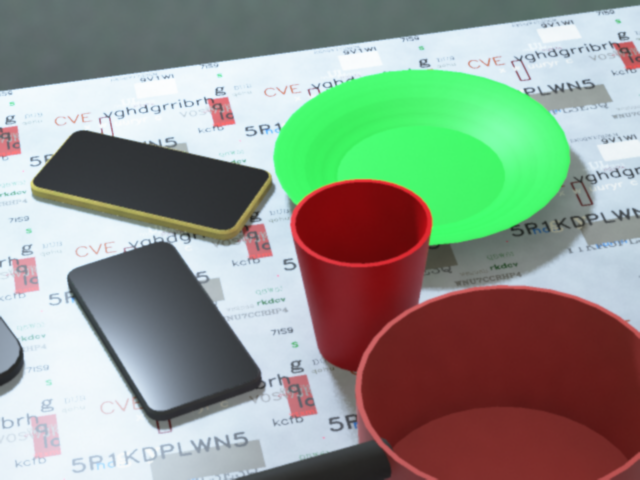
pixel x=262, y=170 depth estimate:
1.39 m.
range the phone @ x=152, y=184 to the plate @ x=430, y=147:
0.20 m.
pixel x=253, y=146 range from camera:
1.43 m.
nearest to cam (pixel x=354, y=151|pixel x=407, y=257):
Pixel x=407, y=257.
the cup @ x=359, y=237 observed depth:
1.25 m.
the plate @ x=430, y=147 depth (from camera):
1.41 m.
